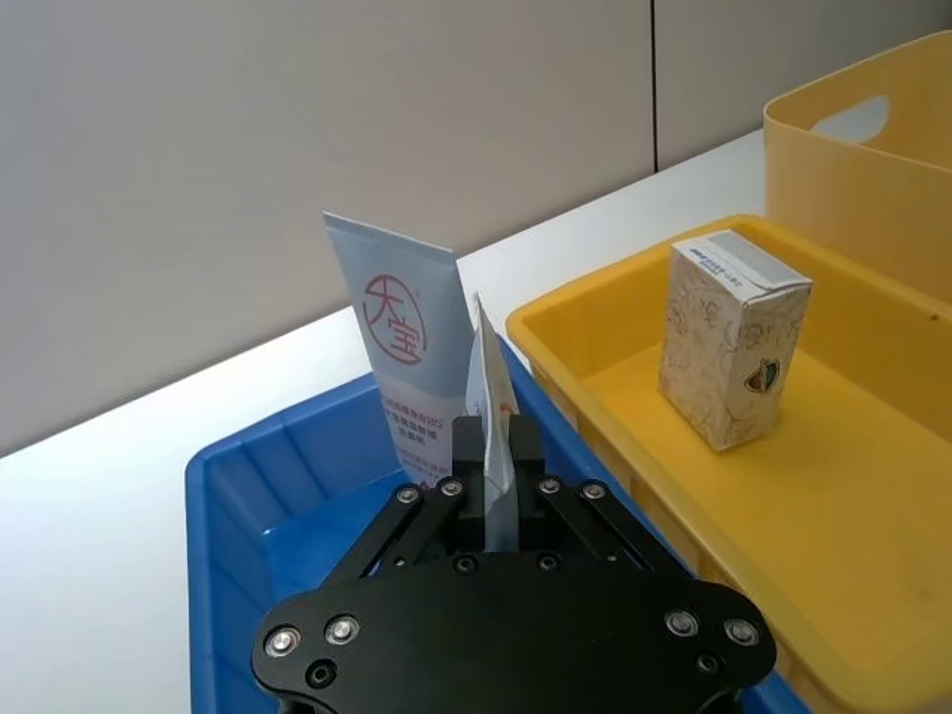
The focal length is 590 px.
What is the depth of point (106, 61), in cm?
35.2
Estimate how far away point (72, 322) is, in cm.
42.1
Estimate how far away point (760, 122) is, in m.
0.61
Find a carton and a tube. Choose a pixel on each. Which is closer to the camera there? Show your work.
Carton: pixel (732, 339), depth ≈ 26.4 cm
Tube: pixel (409, 403), depth ≈ 23.7 cm
Depths: 23.7 < 26.4
Answer: tube
